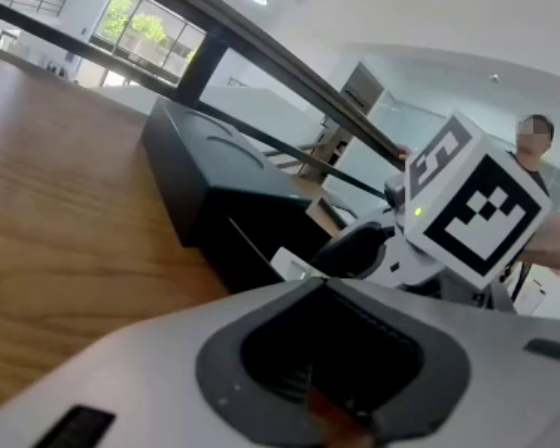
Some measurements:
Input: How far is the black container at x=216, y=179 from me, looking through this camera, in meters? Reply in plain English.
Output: Judging by eye, the black container at x=216, y=179 is 0.18 metres from the camera.
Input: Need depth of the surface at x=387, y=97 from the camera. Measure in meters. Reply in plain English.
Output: The range from the camera to the surface at x=387, y=97 is 3.51 metres.
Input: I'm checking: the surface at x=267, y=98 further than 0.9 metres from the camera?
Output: Yes.
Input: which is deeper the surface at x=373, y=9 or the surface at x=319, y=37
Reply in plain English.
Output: Comparing how far the surface at x=373, y=9 and the surface at x=319, y=37 are from the camera, the farther is the surface at x=319, y=37.
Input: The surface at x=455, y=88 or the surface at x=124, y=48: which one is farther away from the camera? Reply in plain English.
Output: Depth comparison of the surface at x=455, y=88 and the surface at x=124, y=48: the farther is the surface at x=124, y=48.
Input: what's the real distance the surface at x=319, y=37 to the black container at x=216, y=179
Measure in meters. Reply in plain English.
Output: A string stretched from the surface at x=319, y=37 to the black container at x=216, y=179 would measure 3.93 metres.
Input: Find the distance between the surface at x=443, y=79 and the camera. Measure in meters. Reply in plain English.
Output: The estimated depth of the surface at x=443, y=79 from the camera is 2.40 metres.
